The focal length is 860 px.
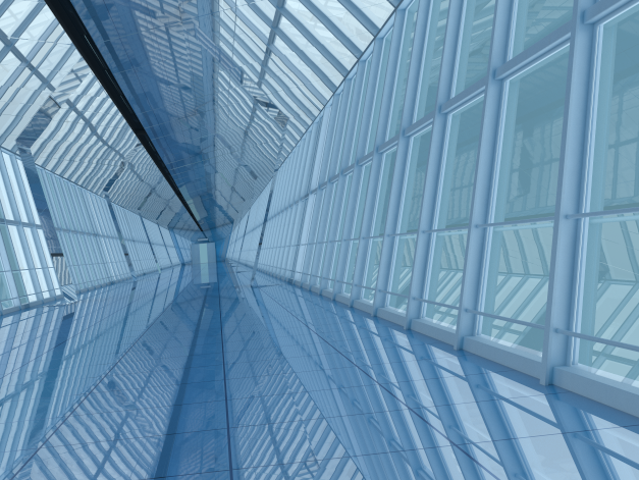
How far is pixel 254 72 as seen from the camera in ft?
52.1

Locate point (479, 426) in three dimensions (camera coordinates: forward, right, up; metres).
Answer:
(4.77, 0.77, -0.85)

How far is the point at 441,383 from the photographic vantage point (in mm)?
6136

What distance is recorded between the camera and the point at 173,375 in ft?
25.1

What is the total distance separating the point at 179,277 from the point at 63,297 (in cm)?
1900

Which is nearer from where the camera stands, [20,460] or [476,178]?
[20,460]

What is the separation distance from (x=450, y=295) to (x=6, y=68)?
43.2ft

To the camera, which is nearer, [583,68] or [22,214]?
[583,68]

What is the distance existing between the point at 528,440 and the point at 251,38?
31.4 ft

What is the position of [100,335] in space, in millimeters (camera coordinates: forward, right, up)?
(12404, -2934, -1219)

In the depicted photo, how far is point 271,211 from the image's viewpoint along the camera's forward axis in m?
24.1

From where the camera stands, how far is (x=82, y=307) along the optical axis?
835 inches

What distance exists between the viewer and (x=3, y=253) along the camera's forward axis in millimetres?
22844

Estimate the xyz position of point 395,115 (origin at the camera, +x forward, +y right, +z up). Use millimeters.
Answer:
(25430, 2245, 3489)

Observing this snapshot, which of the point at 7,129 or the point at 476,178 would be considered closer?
the point at 476,178

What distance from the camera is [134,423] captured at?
5.65 m

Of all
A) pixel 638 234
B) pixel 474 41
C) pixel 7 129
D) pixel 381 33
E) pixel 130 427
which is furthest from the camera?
pixel 638 234

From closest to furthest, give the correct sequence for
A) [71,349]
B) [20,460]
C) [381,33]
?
[20,460] < [71,349] < [381,33]

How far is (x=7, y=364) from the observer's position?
971cm

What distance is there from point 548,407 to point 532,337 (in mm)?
21810

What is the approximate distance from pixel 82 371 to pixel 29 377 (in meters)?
0.46

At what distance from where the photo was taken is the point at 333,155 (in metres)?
19.8

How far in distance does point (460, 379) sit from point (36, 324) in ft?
37.8
